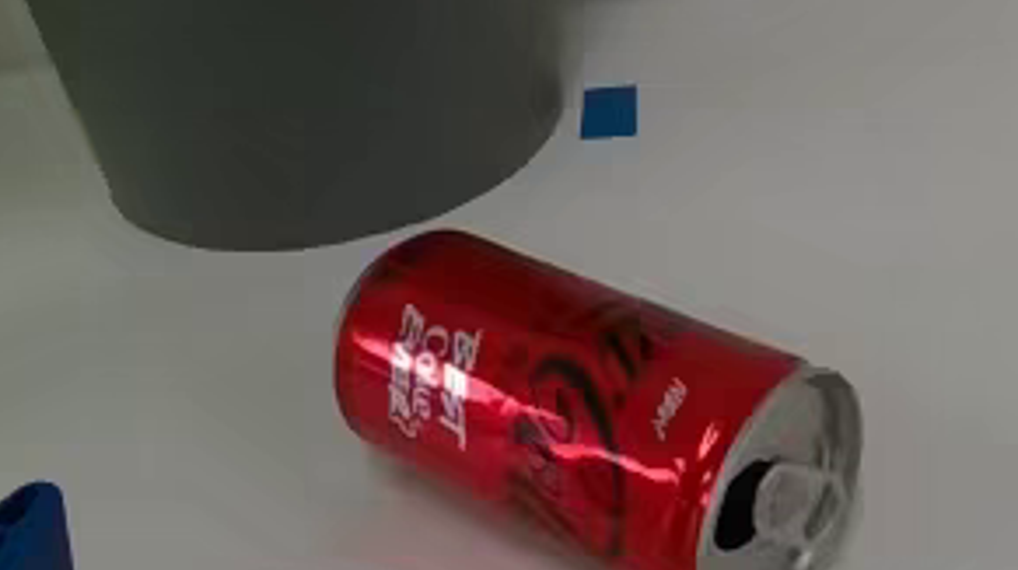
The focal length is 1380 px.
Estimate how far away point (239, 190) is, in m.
0.405
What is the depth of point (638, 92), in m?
0.480
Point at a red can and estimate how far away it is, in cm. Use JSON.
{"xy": [725, 484], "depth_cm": 24.2}
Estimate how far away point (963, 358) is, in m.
0.327
